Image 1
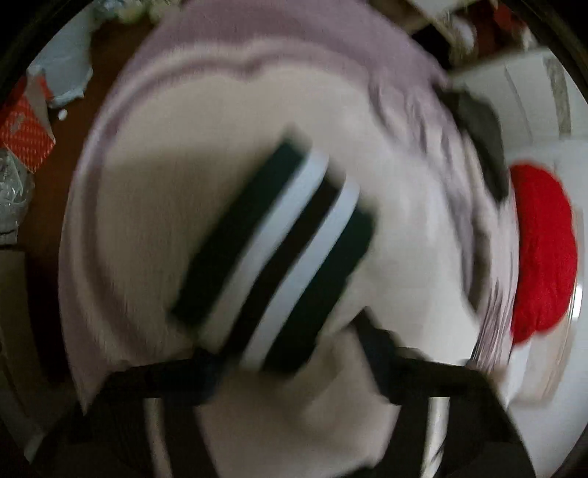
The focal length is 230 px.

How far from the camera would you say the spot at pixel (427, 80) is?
About 25.1 cm

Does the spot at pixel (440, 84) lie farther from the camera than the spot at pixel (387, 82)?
Yes

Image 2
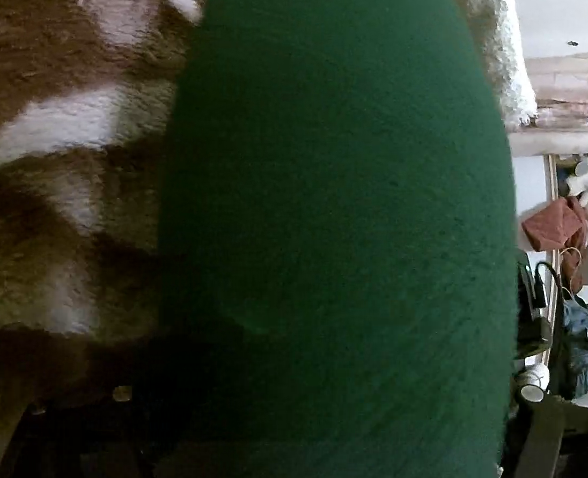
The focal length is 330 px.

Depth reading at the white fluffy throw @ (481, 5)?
About 14.4 cm

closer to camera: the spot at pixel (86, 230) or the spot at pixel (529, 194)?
The spot at pixel (86, 230)

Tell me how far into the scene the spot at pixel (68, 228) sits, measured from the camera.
About 7.4 cm

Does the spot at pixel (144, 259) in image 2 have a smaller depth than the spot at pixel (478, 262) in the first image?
Yes

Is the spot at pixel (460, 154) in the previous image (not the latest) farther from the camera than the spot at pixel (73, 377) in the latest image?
Yes

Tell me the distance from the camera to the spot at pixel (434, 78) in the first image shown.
About 26.4 cm

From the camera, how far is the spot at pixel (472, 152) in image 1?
About 27.3 cm

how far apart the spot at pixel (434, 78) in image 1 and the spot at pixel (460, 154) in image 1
About 16.4 cm

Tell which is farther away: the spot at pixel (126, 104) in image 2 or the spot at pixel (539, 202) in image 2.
The spot at pixel (539, 202) in image 2

